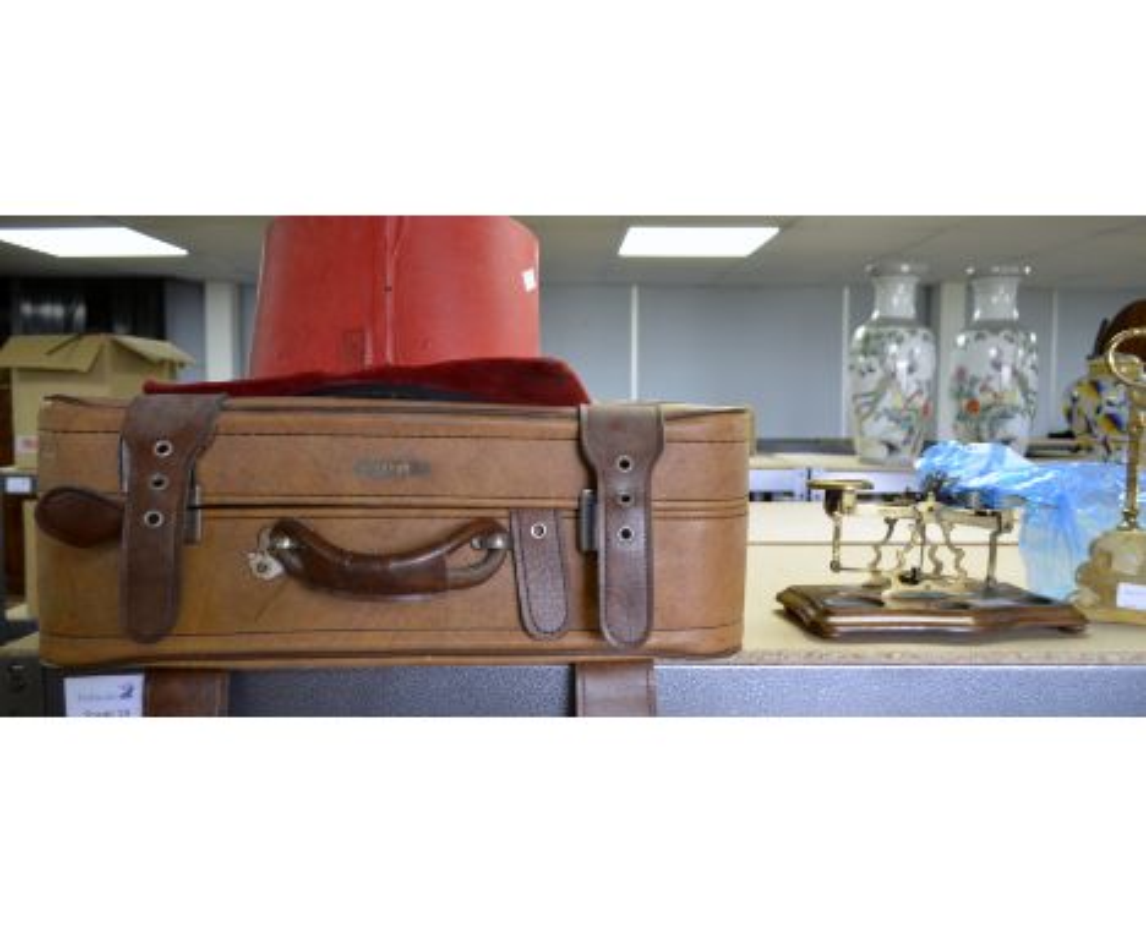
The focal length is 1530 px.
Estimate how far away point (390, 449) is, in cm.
121.8
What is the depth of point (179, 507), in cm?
120.3
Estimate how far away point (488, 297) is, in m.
1.67
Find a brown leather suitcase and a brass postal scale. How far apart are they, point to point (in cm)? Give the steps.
Brown leather suitcase: at (385, 529), depth: about 122.5 cm
Brass postal scale: at (921, 571), depth: about 148.3 cm
Difference across the image: about 49.0 cm
Depth difference = 148.3 - 122.5 = 25.8 cm
Distance = sqrt(difference across the image^2 + depth difference^2) = sqrt(49.0^2 + 25.8^2) = 55.4 cm
